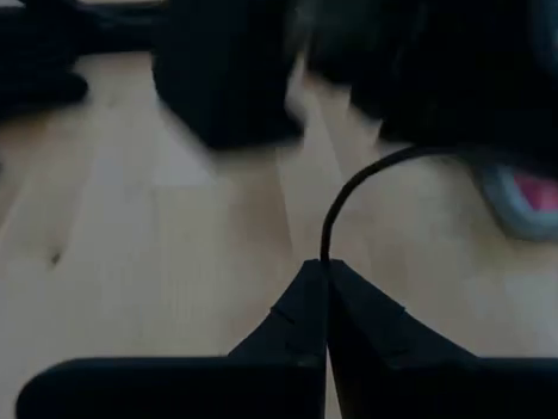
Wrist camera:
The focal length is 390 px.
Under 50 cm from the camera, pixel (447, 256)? Yep.
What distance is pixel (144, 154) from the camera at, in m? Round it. Maybe 0.28 m.
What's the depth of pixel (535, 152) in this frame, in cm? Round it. Roughly 10 cm.
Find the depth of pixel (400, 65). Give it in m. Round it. Close to 0.10 m.
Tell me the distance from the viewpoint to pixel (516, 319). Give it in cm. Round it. Depth: 20 cm.
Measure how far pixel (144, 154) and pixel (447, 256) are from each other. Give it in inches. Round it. That's roughly 8 in.
